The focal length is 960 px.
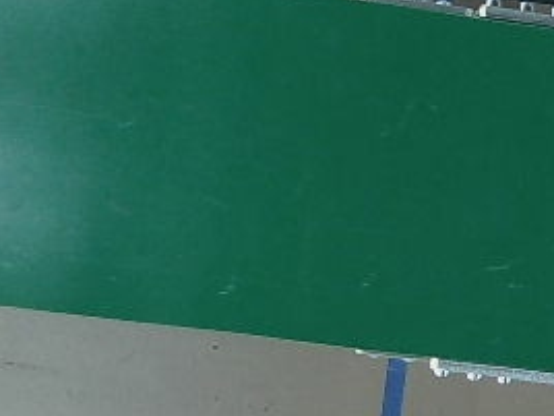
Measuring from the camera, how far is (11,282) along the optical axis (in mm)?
429

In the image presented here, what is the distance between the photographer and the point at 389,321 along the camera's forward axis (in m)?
0.415

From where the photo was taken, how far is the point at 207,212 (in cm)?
41.9

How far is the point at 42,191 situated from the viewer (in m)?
0.425

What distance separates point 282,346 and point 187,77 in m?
0.151

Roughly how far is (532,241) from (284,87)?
126 mm

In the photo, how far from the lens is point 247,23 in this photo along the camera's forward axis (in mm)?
411

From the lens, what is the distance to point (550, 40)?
39.8 cm

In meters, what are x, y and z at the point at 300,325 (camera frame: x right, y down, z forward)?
(0.010, 0.051, 0.419)

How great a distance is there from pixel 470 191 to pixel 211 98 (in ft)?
0.384

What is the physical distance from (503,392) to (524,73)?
174 millimetres

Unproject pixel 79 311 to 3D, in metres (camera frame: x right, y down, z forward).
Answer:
(-0.083, 0.044, 0.427)

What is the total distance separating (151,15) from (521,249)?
0.610 ft

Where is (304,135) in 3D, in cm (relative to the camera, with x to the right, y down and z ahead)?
(1.2, -3.1, 41.3)

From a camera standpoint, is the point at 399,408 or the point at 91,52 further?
the point at 399,408

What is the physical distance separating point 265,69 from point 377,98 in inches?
1.91

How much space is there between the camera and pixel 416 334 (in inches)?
16.33

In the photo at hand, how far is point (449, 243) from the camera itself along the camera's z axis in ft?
1.348

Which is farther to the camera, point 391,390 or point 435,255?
point 391,390

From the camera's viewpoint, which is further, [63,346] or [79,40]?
[63,346]

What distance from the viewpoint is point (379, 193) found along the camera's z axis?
0.412 meters
